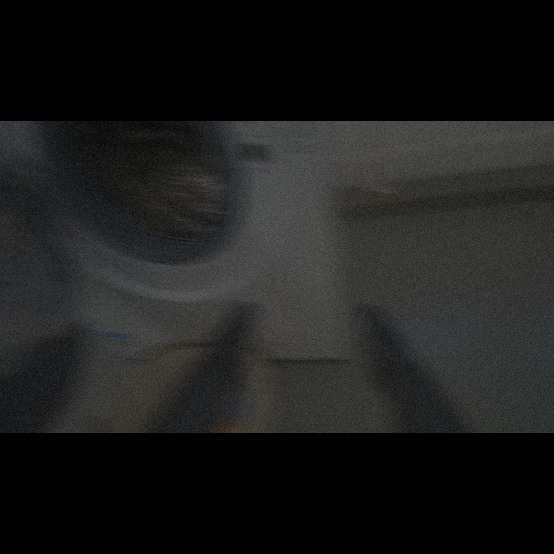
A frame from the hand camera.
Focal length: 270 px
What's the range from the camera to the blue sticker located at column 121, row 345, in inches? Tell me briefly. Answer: 27.2 inches.
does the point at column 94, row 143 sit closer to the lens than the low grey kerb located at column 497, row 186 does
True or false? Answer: true
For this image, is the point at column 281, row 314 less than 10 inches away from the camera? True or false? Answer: false
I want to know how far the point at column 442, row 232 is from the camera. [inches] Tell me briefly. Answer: 35.4 inches.
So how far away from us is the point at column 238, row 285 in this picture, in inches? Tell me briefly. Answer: 19.3 inches from the camera.
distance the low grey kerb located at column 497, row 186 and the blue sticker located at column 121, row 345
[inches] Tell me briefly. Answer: It comes to 52.3 inches.
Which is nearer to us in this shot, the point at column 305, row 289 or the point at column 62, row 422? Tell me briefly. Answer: That would be the point at column 305, row 289.
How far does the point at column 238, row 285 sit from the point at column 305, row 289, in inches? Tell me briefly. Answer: Roughly 4.7 inches.
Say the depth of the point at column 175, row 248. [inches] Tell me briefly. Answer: That's 20.0 inches.
